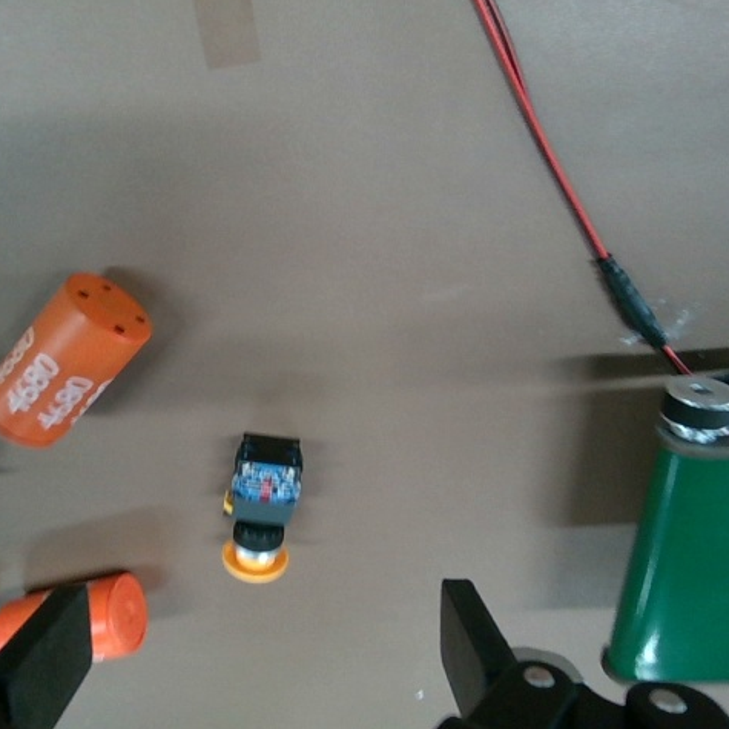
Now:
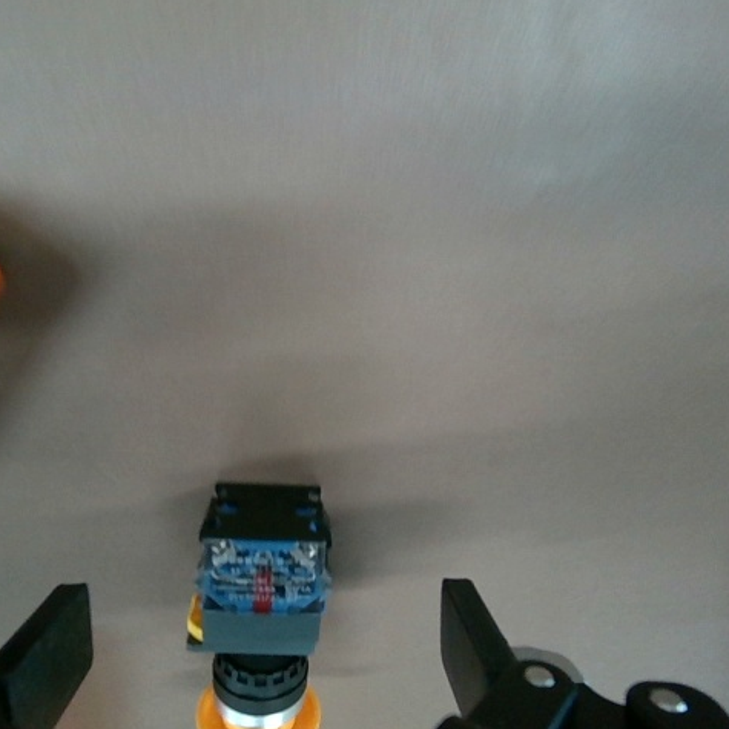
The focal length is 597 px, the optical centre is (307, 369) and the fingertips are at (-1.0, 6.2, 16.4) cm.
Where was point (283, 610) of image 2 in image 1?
[275, 502]
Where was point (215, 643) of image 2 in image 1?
[238, 515]
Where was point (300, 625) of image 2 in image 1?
[282, 511]
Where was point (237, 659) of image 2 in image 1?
[248, 523]
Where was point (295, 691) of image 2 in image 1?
[276, 543]
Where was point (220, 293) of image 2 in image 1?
[259, 337]
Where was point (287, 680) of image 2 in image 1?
[273, 537]
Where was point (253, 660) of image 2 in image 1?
[257, 524]
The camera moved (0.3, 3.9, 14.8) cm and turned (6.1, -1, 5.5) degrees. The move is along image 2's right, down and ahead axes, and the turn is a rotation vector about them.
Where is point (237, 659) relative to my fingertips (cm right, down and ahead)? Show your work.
Match in image 1: (248, 523)
Lens distortion: small
Corrected for the turn = (248, 523) rotated by (-6.1, 1, -5.5) degrees = (275, 597)
Disparity in y = 597 - 659 = -62 px
Pixels from centre = 597 - 369 = 228 px
Depth = (focal length × move down - pixels from centre × move ahead) / disparity = (597 × 3.9 - 228 × 14.8) / (-62) = (2328.3 - 3374.4) / (-62) = -1046.1 / (-62) = 16.9 cm
Right of the camera = (x - centre x) × depth / focal length = (237 - 307) × 16.9 / 597 = -2.0 cm
Down from the camera = (y - centre y) × depth / focal length = (659 - 369) × 16.9 / 597 = 8.2 cm
Offset = (right, down, depth) - fingertips = (-2.0, 8.2, 16.9) - (-1.0, 6.2, 16.4) = (-1.0, 2.0, 0.5) cm
Between the fingers? no
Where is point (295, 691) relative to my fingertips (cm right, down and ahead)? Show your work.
Match in image 1: (276, 543)
Lens distortion: small
Corrected for the turn = (276, 543) rotated by (-6.1, 1, -5.5) degrees = (306, 616)
Disparity in y = 616 - 691 = -75 px
Pixels from centre = 616 - 369 = 247 px
Depth = (focal length × move down - pixels from centre × move ahead) / disparity = (597 × 3.9 - 247 × 14.8) / (-75) = (2328.3 - 3655.6) / (-75) = -1327.3 / (-75) = 17.7 cm
Right of the camera ≈ -0.4 cm
Down from the camera ≈ 9.7 cm
Offset = (right, down, depth) - fingertips = (-0.4, 9.7, 17.7) - (-1.0, 6.2, 16.4) = (0.6, 3.5, 1.3) cm
Between the fingers? no
